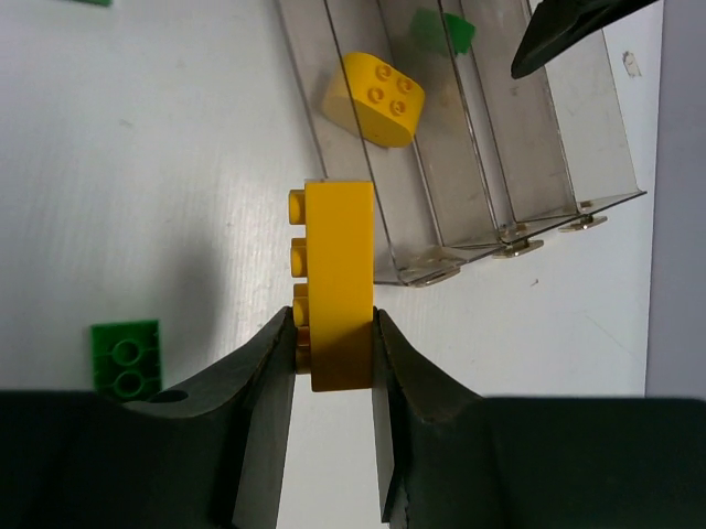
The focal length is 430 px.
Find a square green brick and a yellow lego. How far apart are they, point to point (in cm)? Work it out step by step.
Square green brick: at (124, 347), depth ≈ 21.9 cm
Yellow lego: at (388, 99), depth ≈ 26.5 cm
Difference across the image ≈ 20.0 cm
Depth difference = 26.5 − 21.9 = 4.6 cm
Total distance = √(difference across the image² + depth difference²) = √(20.0² + 4.6²) = 20.5 cm
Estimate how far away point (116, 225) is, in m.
0.235
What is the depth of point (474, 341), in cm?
34.4
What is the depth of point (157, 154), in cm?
24.5
